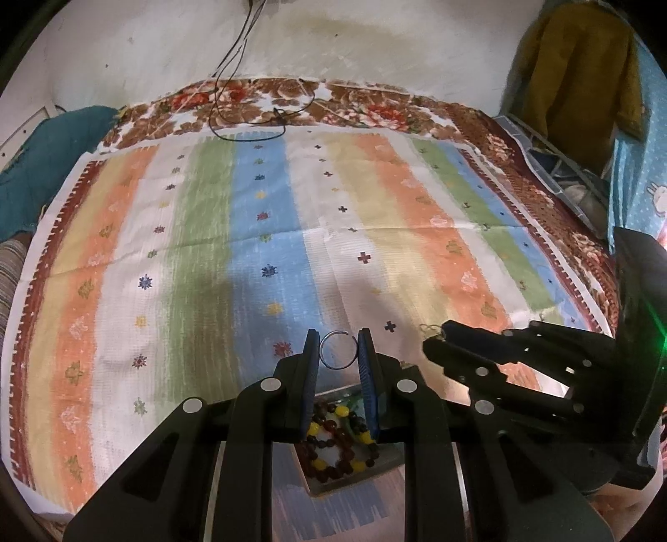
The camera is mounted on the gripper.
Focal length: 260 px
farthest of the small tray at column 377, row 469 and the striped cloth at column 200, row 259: The striped cloth
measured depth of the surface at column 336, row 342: 30.9 centimeters
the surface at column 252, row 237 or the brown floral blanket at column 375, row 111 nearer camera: The surface at column 252, row 237
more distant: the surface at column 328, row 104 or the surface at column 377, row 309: The surface at column 328, row 104
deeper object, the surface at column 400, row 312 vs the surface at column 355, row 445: The surface at column 400, row 312
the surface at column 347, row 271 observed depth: 37.2 centimeters
